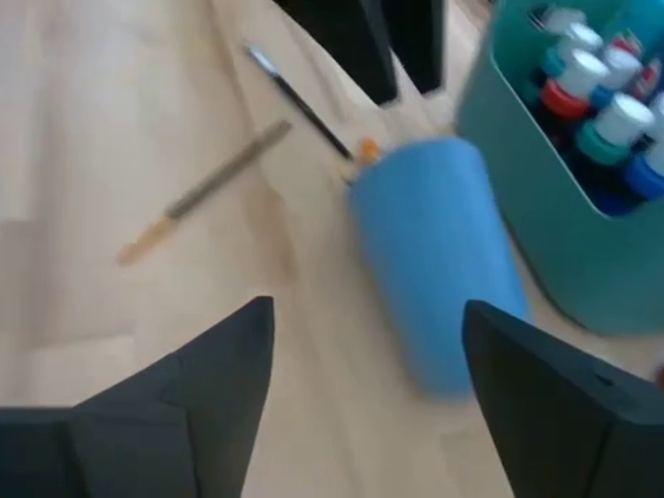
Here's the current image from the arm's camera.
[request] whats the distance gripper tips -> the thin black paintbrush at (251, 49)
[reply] About 358 millimetres.
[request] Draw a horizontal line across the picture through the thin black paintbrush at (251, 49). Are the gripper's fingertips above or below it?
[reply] Below.
